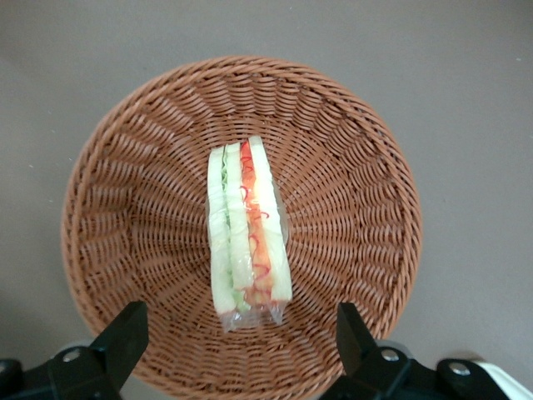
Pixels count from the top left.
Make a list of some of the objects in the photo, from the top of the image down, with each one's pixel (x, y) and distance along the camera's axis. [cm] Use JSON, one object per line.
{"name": "brown wicker basket", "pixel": [134, 224], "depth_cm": 29.6}
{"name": "wrapped sandwich", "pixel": [251, 279], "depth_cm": 19.3}

